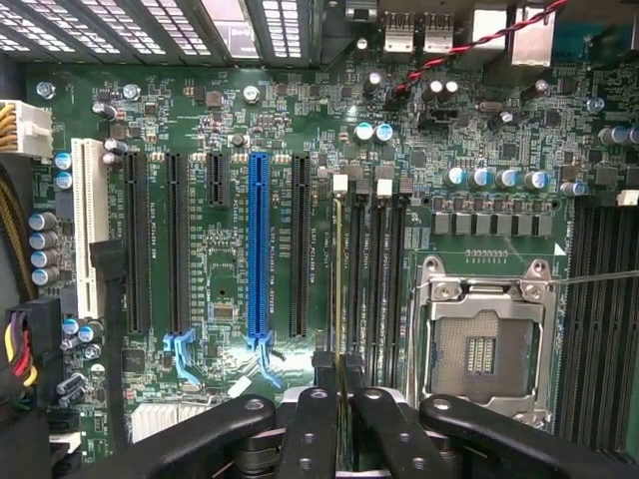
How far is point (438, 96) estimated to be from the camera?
0.625 feet

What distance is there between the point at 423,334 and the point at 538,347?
0.197 feet

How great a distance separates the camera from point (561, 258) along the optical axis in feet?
0.666

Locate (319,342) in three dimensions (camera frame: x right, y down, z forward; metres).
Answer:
(0.001, 0.052, 0.206)

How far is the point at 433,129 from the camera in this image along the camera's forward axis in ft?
0.642

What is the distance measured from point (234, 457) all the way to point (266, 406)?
14mm

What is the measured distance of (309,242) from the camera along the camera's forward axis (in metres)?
0.198

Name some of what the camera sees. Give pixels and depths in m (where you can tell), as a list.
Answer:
- ram (339, 289)
- motherboard (231, 140): 0.195 m

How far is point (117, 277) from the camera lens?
0.188 meters

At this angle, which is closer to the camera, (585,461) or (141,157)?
(585,461)

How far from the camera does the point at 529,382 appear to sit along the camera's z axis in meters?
0.208

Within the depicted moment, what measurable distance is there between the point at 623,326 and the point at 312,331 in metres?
0.165

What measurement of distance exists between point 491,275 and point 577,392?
81 mm

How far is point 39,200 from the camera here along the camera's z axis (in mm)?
197

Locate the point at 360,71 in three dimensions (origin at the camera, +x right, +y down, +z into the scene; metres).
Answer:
(0.021, -0.085, 0.193)

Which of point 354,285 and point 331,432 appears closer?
point 331,432

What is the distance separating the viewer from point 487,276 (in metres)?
0.202

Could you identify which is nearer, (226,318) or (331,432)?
(331,432)
